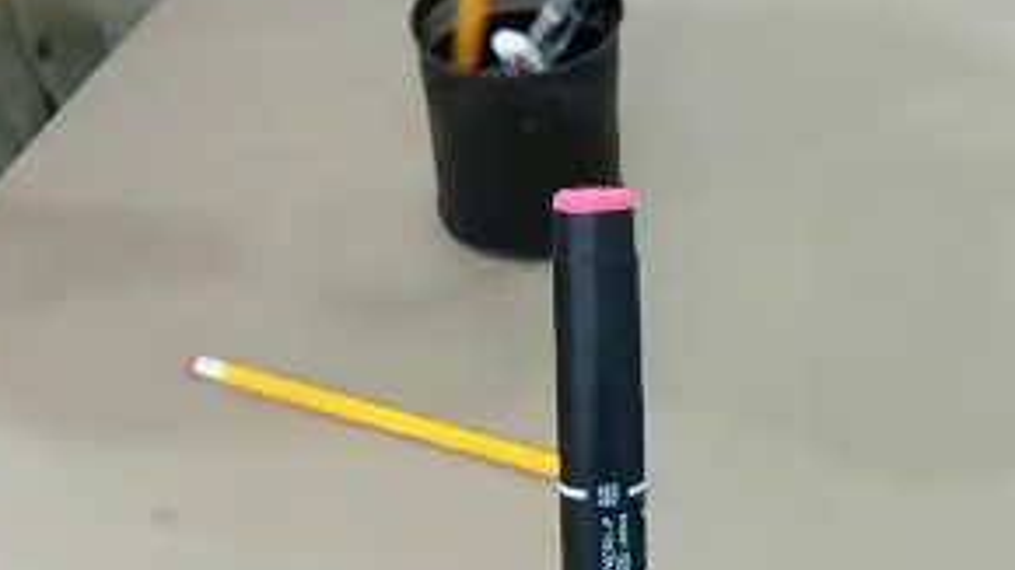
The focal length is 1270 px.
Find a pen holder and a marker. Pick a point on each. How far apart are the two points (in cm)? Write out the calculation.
Pen holder: pixel (519, 141), depth ≈ 46.8 cm
Marker: pixel (596, 264), depth ≈ 12.3 cm
Offset across the image ≈ 9.4 cm
Depth offset = 46.8 - 12.3 = 34.5 cm
Straight-line distance = √(offset across the image² + depth offset²) = √(9.4² + 34.5²) = 35.8 cm
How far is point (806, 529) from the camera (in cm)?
44.2
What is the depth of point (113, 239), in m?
0.538
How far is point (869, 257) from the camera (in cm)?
51.5
